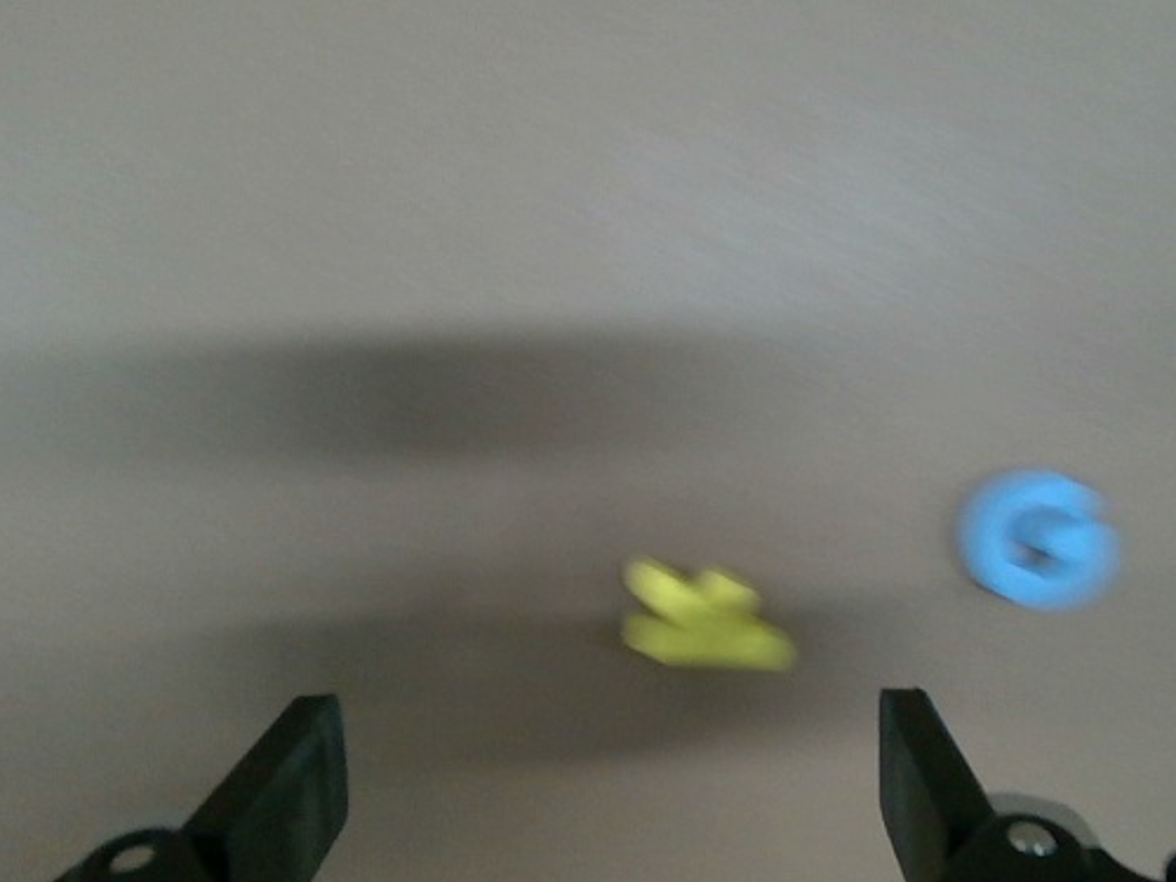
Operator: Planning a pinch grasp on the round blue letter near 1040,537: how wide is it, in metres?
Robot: roughly 0.040 metres
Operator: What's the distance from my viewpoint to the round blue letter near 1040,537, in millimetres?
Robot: roughly 220 millimetres
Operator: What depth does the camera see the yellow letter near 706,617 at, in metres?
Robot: roughly 0.214 metres
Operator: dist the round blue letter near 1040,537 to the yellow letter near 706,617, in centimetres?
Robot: roughly 8.3 centimetres
